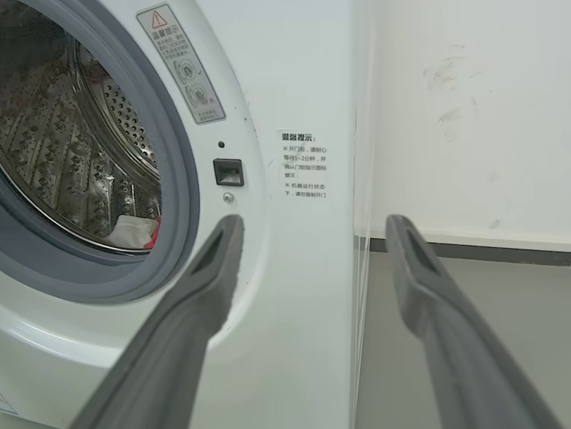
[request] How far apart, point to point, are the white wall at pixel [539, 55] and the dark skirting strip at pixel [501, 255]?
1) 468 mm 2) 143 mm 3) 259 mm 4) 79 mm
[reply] 1)
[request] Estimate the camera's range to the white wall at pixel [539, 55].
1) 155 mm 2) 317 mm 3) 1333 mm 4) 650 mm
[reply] 4)
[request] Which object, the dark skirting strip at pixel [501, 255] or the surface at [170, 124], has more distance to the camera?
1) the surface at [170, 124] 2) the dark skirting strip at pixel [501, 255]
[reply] 2)
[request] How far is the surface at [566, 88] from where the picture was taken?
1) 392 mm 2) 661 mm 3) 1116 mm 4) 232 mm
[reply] 2)
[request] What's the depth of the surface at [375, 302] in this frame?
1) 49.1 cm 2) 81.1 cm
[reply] 2)
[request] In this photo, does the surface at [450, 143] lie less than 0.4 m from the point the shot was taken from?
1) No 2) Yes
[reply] 1)
